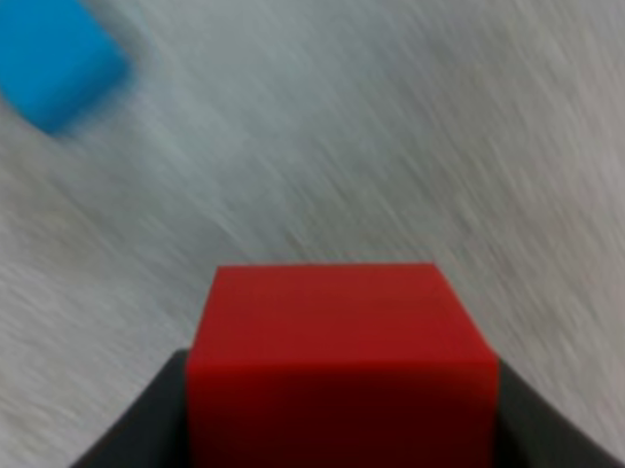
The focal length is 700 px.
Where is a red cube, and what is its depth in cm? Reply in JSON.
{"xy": [342, 358], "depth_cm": 9.4}
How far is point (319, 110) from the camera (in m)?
0.251
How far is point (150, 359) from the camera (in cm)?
25.7
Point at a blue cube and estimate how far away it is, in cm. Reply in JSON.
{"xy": [39, 38], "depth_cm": 22.3}
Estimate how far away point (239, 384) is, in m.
0.093
